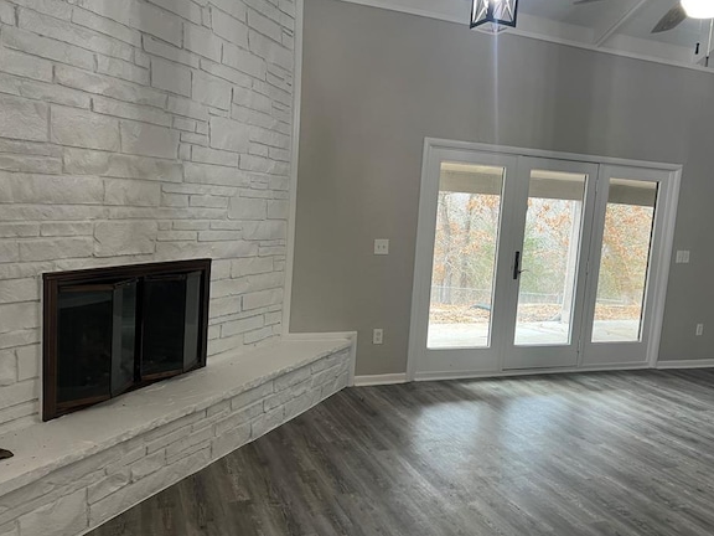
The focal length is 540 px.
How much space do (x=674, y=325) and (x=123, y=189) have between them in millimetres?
5078

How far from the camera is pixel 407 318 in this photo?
4.34 metres

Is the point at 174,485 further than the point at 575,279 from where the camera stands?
No

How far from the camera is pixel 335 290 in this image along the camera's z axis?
4.11 m

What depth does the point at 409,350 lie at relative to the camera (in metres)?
4.39

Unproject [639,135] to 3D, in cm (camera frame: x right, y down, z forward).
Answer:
(255, -120, 481)

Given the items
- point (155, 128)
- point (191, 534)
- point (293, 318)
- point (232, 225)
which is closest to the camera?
point (191, 534)

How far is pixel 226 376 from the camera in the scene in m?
3.12

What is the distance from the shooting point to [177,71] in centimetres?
287

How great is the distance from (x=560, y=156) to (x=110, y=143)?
356 centimetres

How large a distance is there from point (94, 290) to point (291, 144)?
1.82 metres

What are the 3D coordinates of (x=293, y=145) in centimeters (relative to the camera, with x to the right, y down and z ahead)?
(-45, -87, 384)

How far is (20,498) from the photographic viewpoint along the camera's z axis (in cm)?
195

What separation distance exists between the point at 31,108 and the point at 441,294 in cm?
315

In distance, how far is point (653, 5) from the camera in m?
4.28

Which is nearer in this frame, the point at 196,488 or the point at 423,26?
the point at 196,488

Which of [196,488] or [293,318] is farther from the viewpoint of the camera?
[293,318]

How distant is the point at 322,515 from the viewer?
8.01 ft

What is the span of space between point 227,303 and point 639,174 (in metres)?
3.88

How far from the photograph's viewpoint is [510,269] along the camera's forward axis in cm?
458

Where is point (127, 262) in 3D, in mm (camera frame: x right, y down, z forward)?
(-1144, -27, 2701)

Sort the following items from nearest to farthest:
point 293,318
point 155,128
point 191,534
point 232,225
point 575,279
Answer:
point 191,534
point 155,128
point 232,225
point 293,318
point 575,279

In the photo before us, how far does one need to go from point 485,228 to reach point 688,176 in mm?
2198
